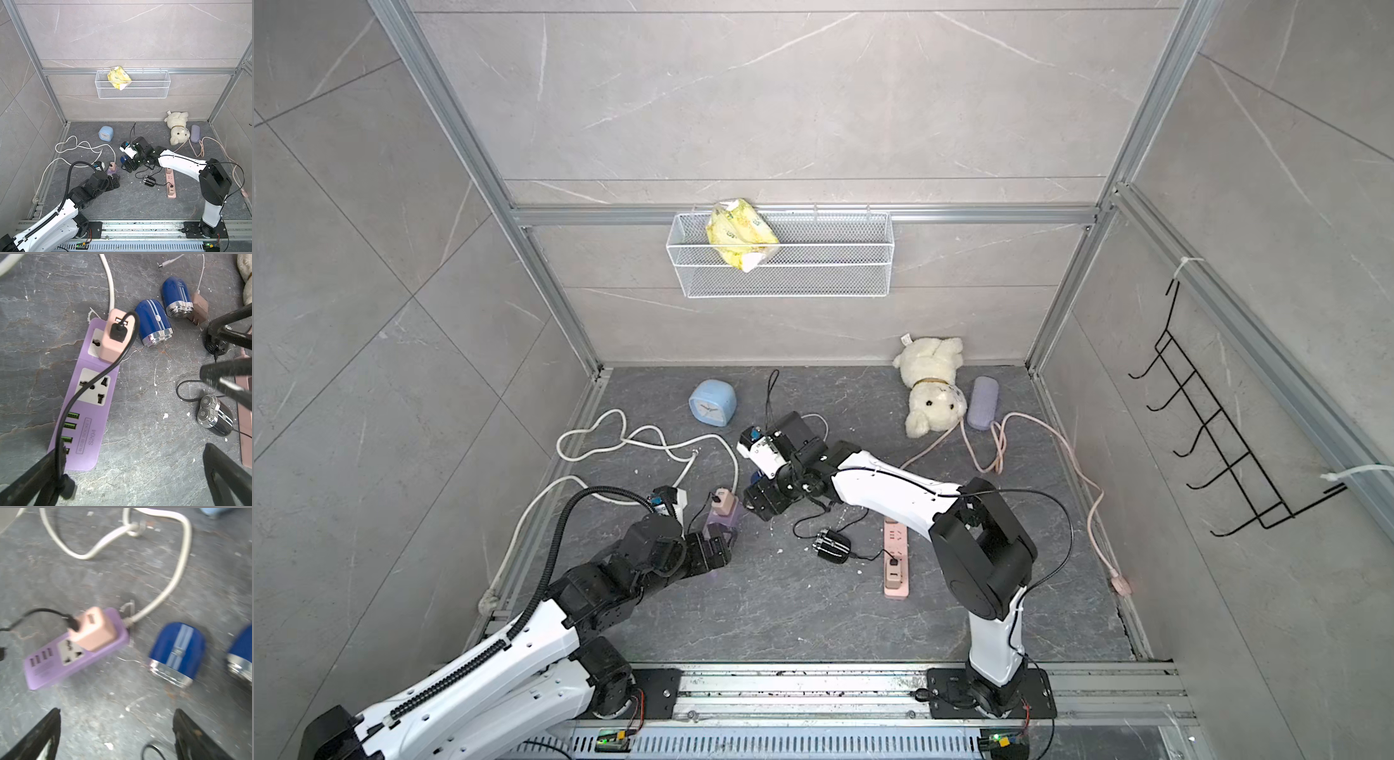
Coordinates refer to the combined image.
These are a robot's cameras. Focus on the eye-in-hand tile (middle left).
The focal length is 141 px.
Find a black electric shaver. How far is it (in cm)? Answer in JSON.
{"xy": [214, 416], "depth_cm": 23.7}
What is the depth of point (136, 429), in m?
0.206
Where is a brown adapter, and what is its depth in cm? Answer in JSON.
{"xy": [199, 308], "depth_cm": 28.5}
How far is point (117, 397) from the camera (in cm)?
20.2
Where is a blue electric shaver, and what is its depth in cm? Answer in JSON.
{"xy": [153, 323], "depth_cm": 21.8}
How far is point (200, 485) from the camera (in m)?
0.238
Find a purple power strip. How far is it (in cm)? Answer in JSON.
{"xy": [86, 406], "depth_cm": 15.1}
